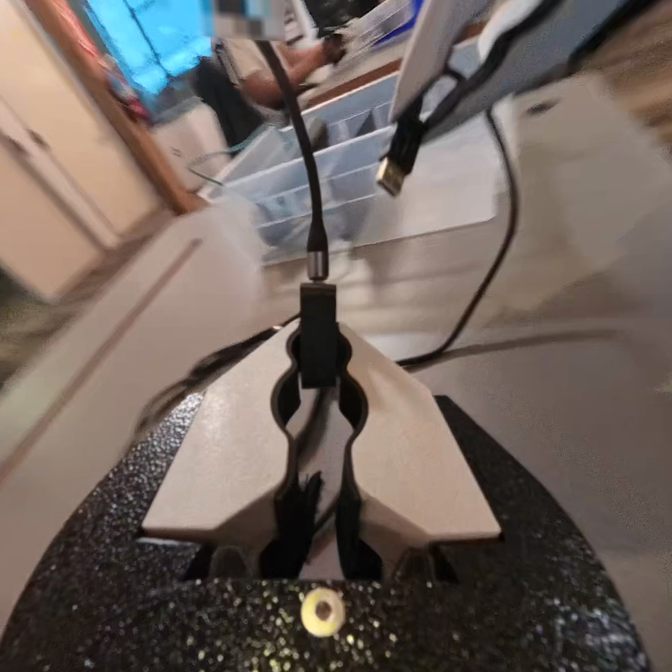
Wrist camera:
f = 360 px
Depth estimate for the surface at <20, 24>, please. In centimetres, please. Answer in JSON.
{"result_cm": 368}
Please identify which of the surface at <149, 511> and the surface at <590, 311> is nearest the camera. Answer in JSON.
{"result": "surface at <149, 511>"}
The surface at <8, 197> or the surface at <152, 515>: which one is nearer the camera? Answer in JSON.
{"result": "surface at <152, 515>"}
Find the distance between the surface at <384, 47> and the camera. In centimetres, please. Answer in JSON.
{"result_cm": 172}
Estimate depth: the surface at <669, 634>. In centimetres, please. Answer in JSON.
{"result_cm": 12}
What is the direct line distance between the surface at <149, 511> and the surface at <384, 47>? In centimetres, please. Answer in JSON.
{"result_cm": 212}
